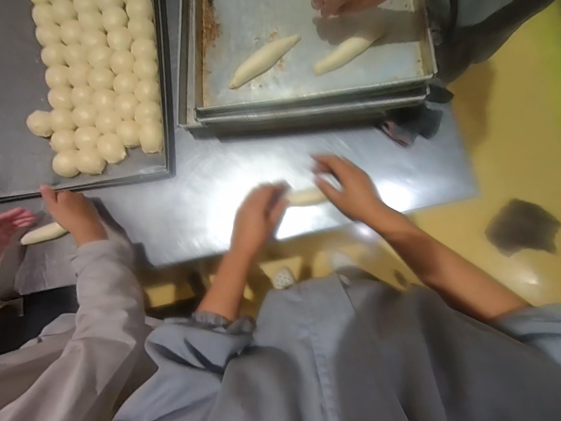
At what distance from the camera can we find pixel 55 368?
308mm

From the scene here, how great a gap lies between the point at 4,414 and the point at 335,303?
33.3 cm

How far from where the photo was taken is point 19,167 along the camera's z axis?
546mm

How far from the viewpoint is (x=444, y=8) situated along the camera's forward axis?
0.488m

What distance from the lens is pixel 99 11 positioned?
0.548 meters

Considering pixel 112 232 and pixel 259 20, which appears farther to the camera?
pixel 112 232

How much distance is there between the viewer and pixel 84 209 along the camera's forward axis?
1.571 ft

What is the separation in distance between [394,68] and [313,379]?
44.3cm

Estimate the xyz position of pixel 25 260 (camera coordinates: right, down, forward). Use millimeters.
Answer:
(-518, 101, 548)

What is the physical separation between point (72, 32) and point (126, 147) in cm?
26.1

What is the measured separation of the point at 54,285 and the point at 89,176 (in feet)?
0.794

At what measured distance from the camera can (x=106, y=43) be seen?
53.7 cm

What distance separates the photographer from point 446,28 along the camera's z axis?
50.4 centimetres

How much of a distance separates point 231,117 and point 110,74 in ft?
0.936

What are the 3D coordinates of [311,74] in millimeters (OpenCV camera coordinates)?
(52, -226, 448)

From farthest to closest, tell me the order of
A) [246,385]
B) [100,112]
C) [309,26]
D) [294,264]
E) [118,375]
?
[294,264], [100,112], [309,26], [118,375], [246,385]

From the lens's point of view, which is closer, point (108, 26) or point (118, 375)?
point (118, 375)

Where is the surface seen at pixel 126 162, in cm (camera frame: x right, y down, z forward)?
(-30.7, -9.5, 53.8)

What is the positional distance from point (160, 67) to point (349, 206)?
45.9 centimetres

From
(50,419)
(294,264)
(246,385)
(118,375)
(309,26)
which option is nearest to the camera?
(246,385)

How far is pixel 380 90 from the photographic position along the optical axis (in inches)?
16.86

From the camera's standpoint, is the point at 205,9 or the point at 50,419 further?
the point at 205,9

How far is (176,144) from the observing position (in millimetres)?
533
